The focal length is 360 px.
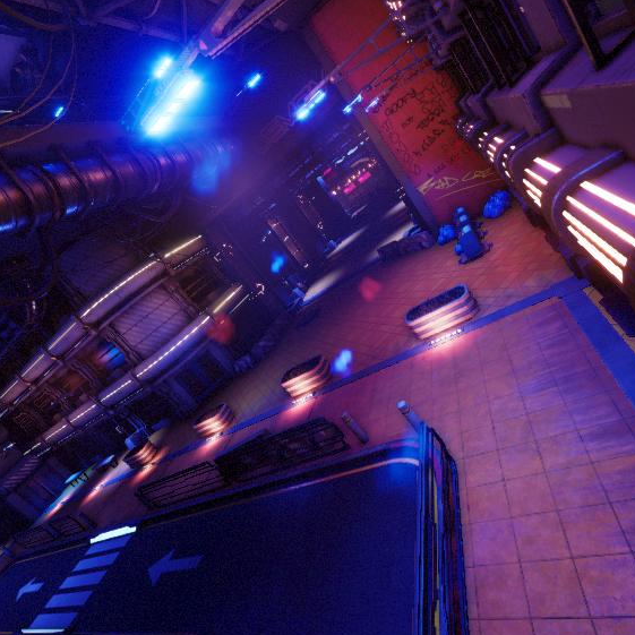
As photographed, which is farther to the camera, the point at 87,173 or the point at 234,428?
the point at 234,428

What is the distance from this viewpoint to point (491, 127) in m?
8.66

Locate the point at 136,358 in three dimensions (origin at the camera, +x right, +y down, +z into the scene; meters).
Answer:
(-11.29, 2.50, 22.24)

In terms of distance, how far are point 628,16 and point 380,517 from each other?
8602 mm

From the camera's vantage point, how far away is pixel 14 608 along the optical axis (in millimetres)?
17029

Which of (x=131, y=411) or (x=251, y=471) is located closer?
(x=251, y=471)

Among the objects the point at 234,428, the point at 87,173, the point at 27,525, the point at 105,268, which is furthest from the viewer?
the point at 27,525

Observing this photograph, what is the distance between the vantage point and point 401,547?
7.24 meters

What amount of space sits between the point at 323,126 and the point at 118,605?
2525 cm

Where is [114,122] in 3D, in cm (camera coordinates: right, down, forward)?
(-782, -751, 1344)

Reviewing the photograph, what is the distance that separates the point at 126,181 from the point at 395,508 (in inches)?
549

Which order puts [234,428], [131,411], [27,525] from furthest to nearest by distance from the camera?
[27,525]
[131,411]
[234,428]

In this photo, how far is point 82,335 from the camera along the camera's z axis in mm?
21999

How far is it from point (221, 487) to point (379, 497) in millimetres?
7000

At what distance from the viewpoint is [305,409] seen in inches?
554

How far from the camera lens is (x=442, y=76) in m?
16.4

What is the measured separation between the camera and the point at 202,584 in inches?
394

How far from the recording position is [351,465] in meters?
10.1

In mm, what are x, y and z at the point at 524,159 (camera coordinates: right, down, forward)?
(2577, -1985, 4545)

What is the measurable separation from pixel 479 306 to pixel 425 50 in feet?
40.6

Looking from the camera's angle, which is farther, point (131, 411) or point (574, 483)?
point (131, 411)

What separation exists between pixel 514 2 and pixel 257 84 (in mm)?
18401

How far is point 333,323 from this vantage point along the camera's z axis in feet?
66.5
